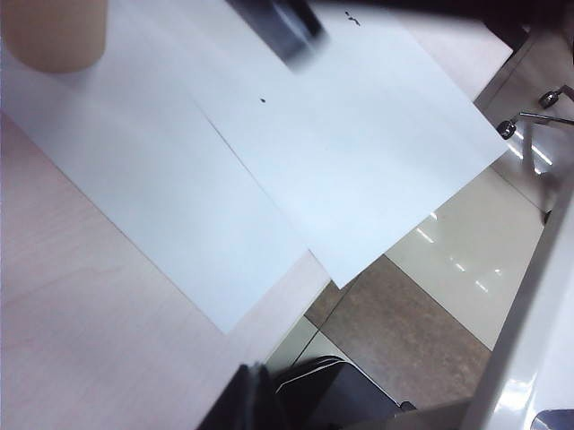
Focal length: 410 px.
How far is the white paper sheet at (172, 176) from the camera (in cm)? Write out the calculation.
Actual size ≈ 16.4 cm
Edge pixels: (76, 72), (273, 284)
Size in the image = sqrt((273 - 76)^2 + (284 - 72)^2) = 289 px
Distance from the camera = focal length * actual size / size in the image = 410 * 16.4 / 289 = 23.3 cm
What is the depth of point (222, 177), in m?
0.236
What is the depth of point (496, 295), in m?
1.201
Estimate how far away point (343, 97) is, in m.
0.297
